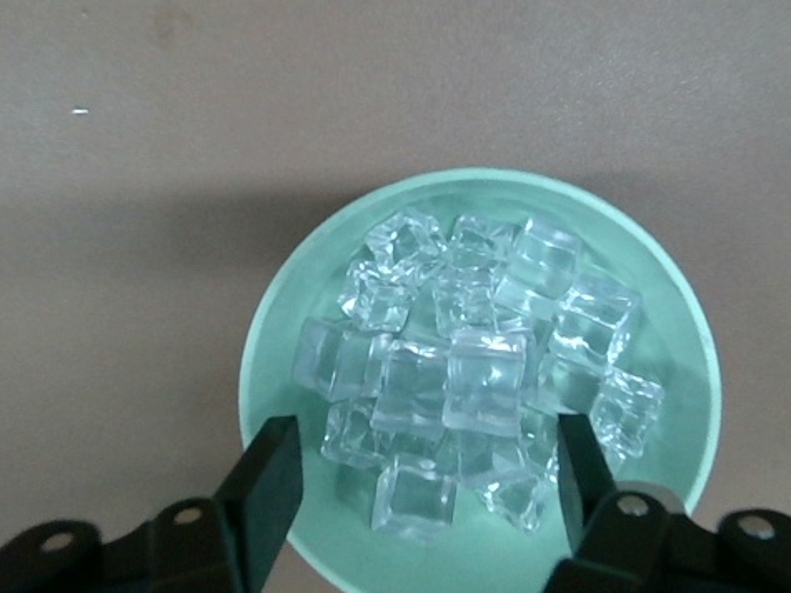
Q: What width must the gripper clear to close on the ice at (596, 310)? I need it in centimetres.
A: 2.4 centimetres
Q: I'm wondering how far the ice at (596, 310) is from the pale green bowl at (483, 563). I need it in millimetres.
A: 89 millimetres
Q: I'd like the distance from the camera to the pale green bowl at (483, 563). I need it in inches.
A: 8.1 inches
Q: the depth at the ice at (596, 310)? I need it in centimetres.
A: 20.4 centimetres
